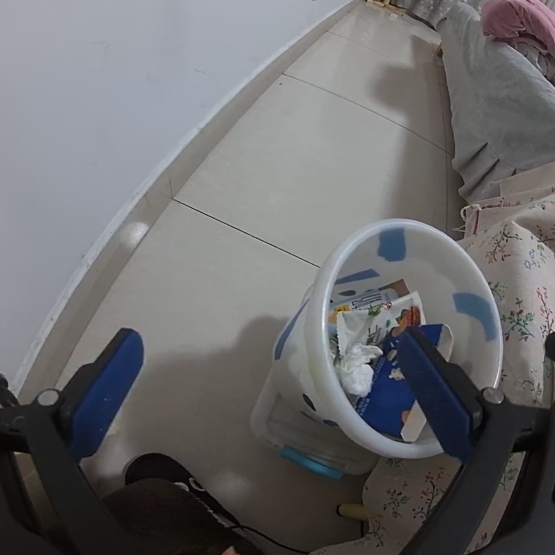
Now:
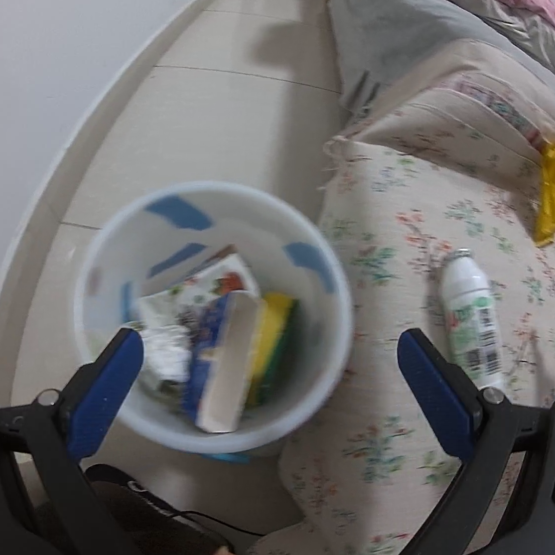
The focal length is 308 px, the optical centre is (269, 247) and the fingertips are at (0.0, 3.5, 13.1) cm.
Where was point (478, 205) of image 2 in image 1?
out of view
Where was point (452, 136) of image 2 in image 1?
out of view
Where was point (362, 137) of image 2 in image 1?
[516, 219]
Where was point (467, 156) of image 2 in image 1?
out of view
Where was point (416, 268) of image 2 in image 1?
[543, 332]
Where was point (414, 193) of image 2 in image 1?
[544, 274]
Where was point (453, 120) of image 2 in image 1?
out of view
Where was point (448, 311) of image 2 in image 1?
out of view
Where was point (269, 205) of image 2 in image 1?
[461, 257]
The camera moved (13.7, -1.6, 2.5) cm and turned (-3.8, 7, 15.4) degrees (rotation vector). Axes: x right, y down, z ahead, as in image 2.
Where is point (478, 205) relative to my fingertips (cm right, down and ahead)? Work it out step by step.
Match in image 1: out of view, so can't triangulate
Depth by eye ≈ 25.0 cm
Right of the camera ≈ 20.6 cm
Down from the camera ≈ -4.1 cm
From the fingertips = (right, down, depth) − fingertips = (20.6, -4.1, 25.0) − (0.0, 3.5, 13.1) = (20.6, -7.6, 11.9) cm
Is that point where the fingertips would close? no
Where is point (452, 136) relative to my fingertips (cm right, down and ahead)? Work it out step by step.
Match in image 1: out of view, so can't triangulate
Depth by eye ≈ 23.8 cm
Right of the camera ≈ 17.2 cm
Down from the camera ≈ -10.5 cm
From the fingertips = (right, down, depth) − fingertips = (17.2, -10.5, 23.8) − (0.0, 3.5, 13.1) = (17.2, -14.0, 10.7) cm
Is that point where the fingertips would close? no
